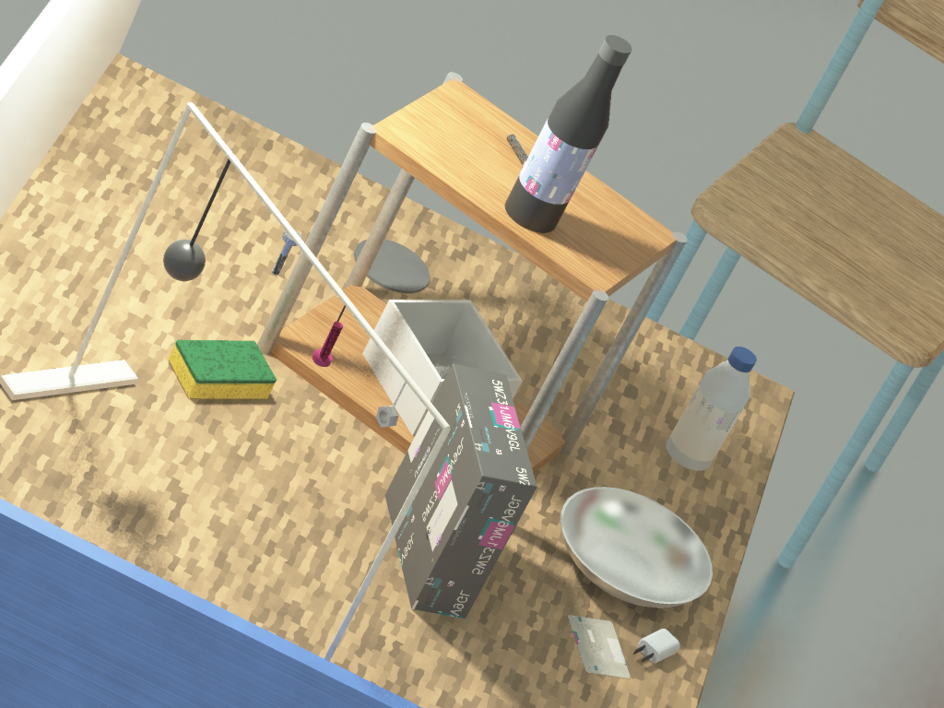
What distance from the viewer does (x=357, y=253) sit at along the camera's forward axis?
438.1 cm

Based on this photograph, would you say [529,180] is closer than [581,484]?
Yes

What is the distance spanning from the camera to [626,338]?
4146 millimetres

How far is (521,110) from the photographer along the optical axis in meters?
6.678

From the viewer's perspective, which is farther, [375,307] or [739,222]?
[739,222]

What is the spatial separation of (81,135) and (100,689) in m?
0.933

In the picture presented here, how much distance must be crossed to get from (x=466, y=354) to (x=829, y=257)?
1.662m

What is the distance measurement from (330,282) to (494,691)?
510 millimetres

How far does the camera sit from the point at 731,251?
20.331 ft

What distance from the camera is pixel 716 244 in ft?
21.626

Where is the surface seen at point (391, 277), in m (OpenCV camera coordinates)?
(-0.094, -0.089, 4.370)

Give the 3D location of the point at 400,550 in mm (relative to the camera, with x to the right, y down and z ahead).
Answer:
(-76, 209, 3981)

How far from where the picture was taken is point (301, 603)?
3860mm

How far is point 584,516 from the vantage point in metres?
4.139

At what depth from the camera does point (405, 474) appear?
4011mm

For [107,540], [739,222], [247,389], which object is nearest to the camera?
[107,540]

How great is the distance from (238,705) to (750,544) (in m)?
2.439
